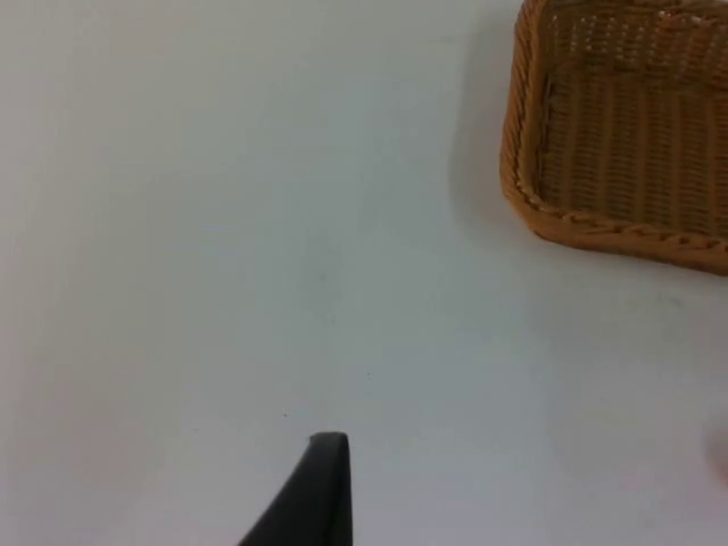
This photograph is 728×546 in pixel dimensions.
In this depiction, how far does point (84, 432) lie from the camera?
40.2 cm

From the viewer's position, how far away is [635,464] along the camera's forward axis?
414 millimetres

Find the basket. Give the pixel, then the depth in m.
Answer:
(620, 137), 0.499 m

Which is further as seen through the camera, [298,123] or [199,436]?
[298,123]

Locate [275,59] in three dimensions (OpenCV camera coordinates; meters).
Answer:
(-0.069, -0.168, 0.521)

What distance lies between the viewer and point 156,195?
46.8 centimetres

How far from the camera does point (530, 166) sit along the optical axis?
44.8 cm

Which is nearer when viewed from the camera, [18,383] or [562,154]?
[18,383]

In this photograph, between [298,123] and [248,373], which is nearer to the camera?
[248,373]

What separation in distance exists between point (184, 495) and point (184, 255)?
0.150 m

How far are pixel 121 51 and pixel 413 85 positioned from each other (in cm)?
21.6

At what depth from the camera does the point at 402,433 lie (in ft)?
1.353

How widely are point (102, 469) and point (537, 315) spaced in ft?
0.905

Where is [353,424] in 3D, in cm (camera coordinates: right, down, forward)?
(-0.9, 8.2, 41.3)

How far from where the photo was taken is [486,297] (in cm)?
45.2

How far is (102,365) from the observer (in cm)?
41.8

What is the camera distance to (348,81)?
51.7 cm

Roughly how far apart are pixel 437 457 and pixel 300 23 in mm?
341
